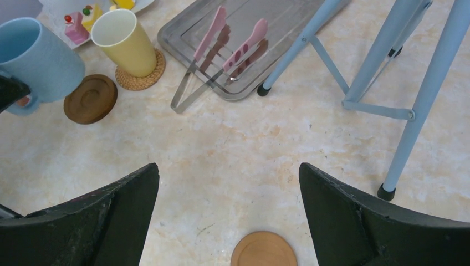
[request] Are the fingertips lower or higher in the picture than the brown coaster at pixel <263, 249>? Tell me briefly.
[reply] In the picture, the fingertips appear higher than the brown coaster at pixel <263, 249>.
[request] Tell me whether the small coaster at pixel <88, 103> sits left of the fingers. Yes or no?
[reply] yes
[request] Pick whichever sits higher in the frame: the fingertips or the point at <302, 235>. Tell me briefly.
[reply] In the frame, the fingertips appear higher than the point at <302, 235>.
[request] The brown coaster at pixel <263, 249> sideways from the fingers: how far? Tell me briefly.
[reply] Probably 4.3 cm to the right.
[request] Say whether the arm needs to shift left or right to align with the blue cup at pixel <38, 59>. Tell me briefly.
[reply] Left, that's it.
